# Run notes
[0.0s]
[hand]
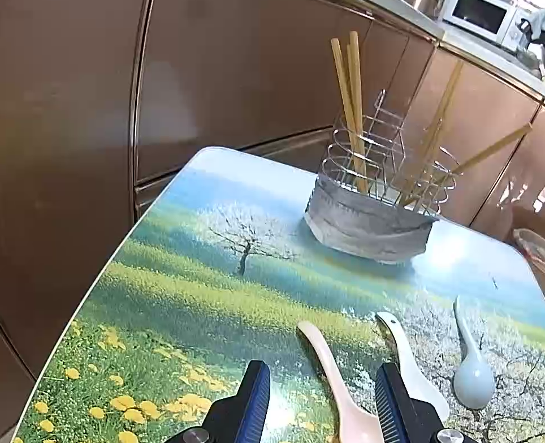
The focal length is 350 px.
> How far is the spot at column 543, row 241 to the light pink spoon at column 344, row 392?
about 121.2 centimetres
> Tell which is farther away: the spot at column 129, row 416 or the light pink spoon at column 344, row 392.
the light pink spoon at column 344, row 392
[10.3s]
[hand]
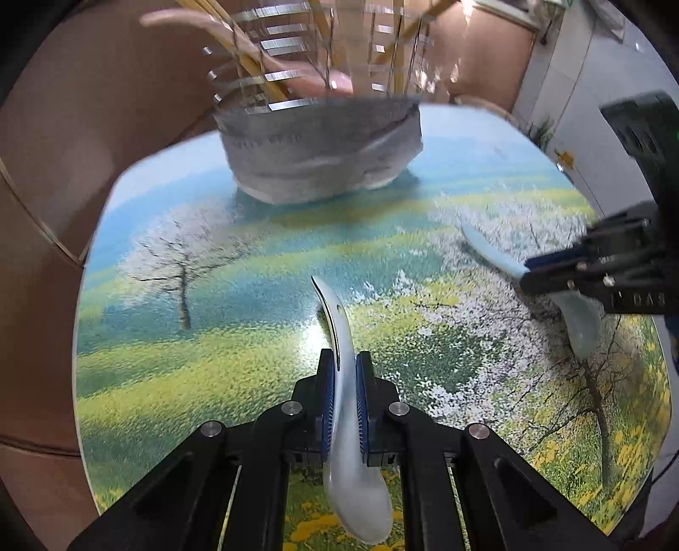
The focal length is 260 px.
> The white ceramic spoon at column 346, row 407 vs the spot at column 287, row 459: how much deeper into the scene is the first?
about 4.2 centimetres
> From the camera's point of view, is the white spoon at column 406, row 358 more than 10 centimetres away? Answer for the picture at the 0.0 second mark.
yes
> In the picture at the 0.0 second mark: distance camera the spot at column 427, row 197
about 34.4 centimetres
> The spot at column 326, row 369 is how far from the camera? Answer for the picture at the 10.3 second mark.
about 10.1 centimetres
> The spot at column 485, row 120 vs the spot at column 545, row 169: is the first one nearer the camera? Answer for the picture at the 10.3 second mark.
no
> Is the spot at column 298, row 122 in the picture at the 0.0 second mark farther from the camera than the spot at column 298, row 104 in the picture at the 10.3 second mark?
yes
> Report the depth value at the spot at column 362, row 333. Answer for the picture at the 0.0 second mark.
about 30.3 centimetres
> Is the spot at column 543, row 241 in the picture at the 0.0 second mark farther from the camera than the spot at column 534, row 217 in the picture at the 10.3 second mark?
yes
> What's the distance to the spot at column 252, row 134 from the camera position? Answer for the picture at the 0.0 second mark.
about 63.0 centimetres
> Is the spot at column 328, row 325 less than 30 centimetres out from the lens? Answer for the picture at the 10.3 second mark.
yes
